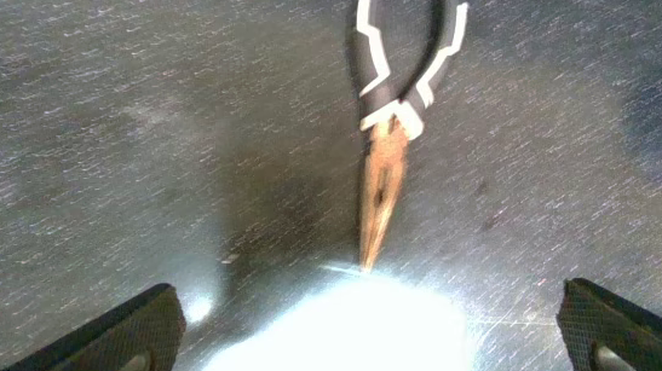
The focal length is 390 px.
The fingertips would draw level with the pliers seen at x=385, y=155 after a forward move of 103 mm.
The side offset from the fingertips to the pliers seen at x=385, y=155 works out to 5 mm to the right.
